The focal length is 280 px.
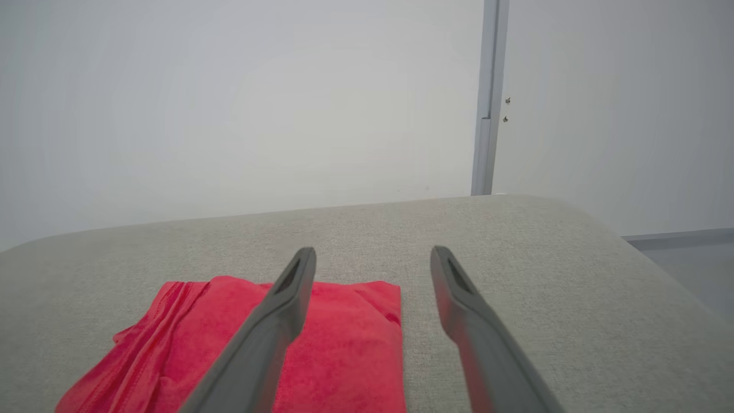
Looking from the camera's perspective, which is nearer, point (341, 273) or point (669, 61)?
point (341, 273)

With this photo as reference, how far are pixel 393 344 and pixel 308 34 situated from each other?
53.2 centimetres

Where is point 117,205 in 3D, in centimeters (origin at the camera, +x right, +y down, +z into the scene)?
(-60.5, -0.2, 68.1)

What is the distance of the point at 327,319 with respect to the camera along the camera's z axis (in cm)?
20.9

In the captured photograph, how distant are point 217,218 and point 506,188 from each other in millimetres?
622

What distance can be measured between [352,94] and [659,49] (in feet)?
2.029

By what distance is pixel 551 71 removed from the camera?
0.557 metres

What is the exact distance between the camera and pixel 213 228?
42.3 cm

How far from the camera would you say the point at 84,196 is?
0.670 m

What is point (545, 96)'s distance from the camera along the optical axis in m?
0.581

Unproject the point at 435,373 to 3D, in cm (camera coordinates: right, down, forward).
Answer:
(5.0, 11.7, 19.9)

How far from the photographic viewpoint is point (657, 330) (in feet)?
0.658

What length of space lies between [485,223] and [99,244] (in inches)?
22.92

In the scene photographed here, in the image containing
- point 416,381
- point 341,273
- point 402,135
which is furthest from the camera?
point 402,135

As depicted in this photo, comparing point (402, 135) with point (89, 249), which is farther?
point (402, 135)

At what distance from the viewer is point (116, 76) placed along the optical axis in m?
0.539

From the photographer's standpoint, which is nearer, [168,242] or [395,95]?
[168,242]

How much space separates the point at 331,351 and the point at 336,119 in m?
0.490

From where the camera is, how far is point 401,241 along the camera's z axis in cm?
33.2

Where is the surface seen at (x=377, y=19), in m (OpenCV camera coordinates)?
(0.022, -0.336, 0.505)

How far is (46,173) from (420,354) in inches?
36.47

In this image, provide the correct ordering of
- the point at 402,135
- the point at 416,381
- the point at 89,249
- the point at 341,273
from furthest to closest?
the point at 402,135
the point at 89,249
the point at 341,273
the point at 416,381

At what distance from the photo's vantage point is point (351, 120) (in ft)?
1.944
